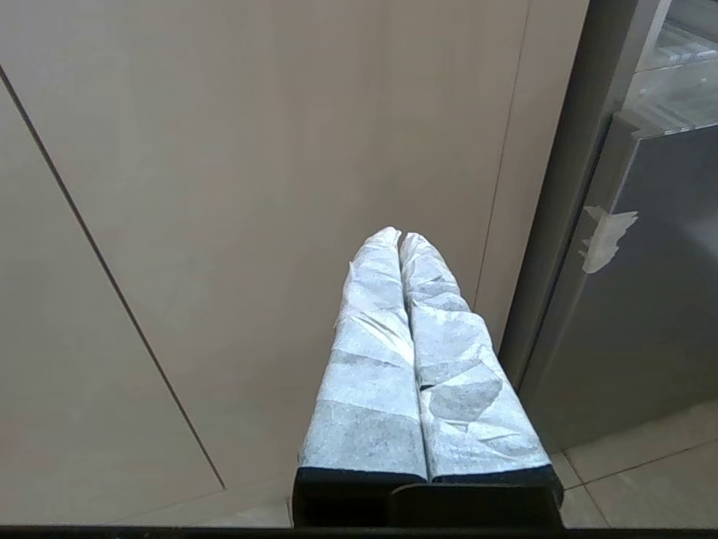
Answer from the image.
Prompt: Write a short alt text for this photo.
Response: Taped gripper in front of beige panels

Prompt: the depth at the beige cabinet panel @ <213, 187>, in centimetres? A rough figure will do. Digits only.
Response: 49

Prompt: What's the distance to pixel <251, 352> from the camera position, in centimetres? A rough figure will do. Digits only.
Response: 66

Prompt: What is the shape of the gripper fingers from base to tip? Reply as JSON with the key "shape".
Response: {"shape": "tapered with rounded tips"}

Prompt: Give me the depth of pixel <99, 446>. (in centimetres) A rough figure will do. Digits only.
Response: 71

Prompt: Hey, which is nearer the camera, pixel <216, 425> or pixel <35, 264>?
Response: pixel <35, 264>

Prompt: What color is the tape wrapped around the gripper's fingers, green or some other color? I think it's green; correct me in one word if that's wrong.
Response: White

